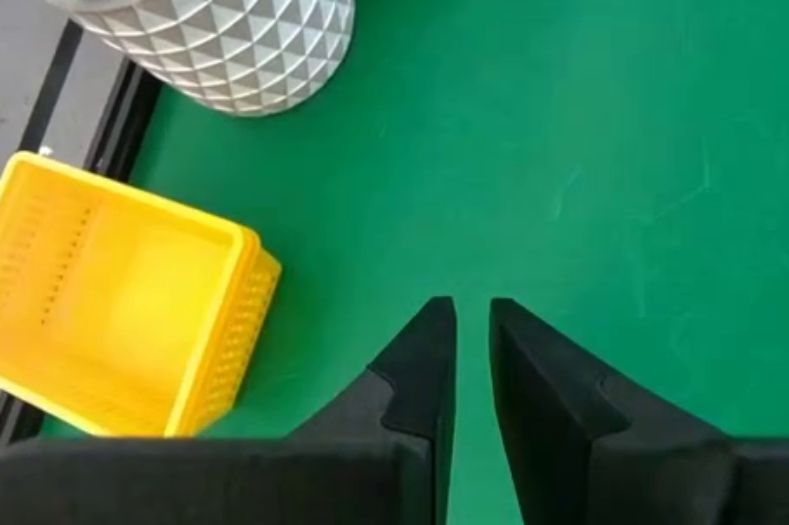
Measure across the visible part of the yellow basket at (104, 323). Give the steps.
Actual size ~ 11.4 cm
Edge pixels: (64, 422), (148, 193)
Size in pixels = sqrt((148 - 64)**2 + (422 - 193)**2) = 244 px
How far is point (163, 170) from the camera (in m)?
0.36
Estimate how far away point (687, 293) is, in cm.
27.3
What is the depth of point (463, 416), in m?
0.29
